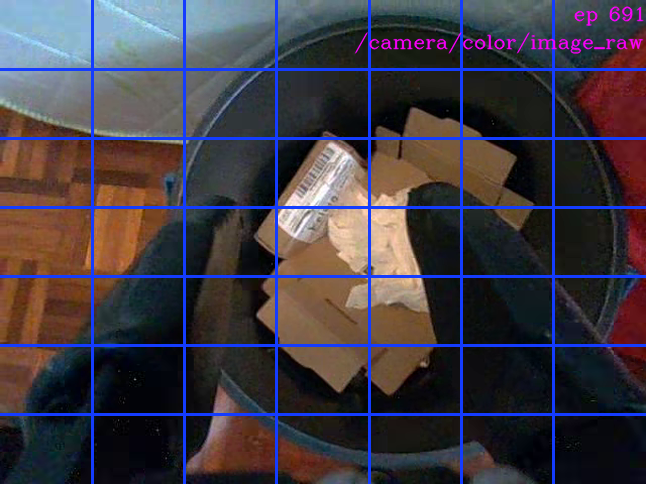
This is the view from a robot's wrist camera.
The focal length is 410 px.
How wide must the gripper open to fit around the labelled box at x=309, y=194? I'd say 46 millimeters.
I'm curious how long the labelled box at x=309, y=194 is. It measures roughly 124 millimeters.
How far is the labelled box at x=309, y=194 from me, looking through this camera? About 381 millimeters.
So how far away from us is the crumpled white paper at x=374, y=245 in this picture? The crumpled white paper at x=374, y=245 sits about 378 millimeters away.
